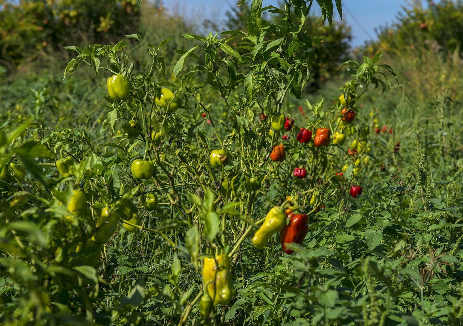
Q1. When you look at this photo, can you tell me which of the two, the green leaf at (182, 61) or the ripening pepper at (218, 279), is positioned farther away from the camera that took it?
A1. the green leaf

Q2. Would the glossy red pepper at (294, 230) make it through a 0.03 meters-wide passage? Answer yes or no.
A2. no

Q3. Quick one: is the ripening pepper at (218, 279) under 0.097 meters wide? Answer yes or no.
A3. yes

